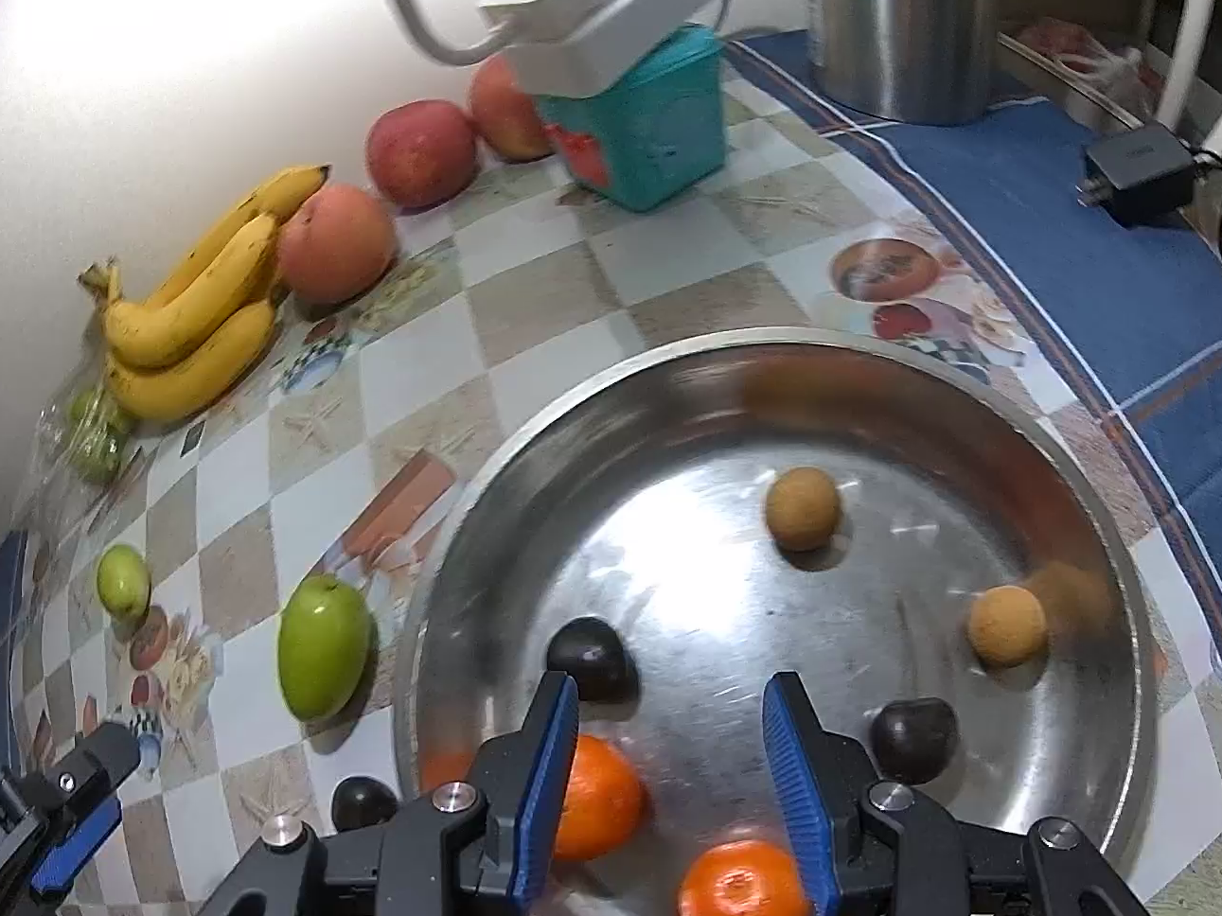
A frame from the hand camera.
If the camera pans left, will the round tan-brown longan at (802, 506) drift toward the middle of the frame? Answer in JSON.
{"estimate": "no"}
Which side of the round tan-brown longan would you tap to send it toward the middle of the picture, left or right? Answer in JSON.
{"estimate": "right"}
